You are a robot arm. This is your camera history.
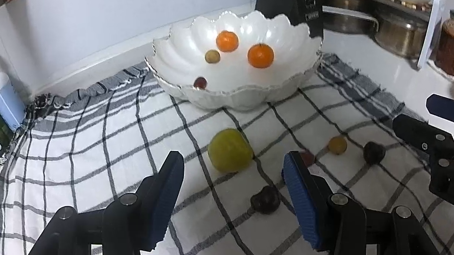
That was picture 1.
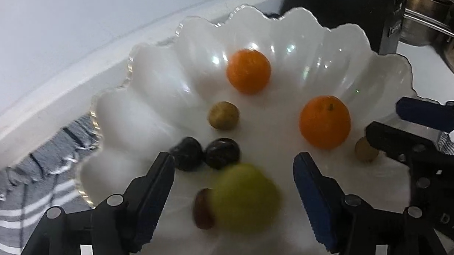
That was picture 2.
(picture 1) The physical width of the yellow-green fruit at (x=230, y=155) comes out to 44 millimeters.
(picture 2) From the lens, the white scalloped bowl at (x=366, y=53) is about 203 millimeters away.
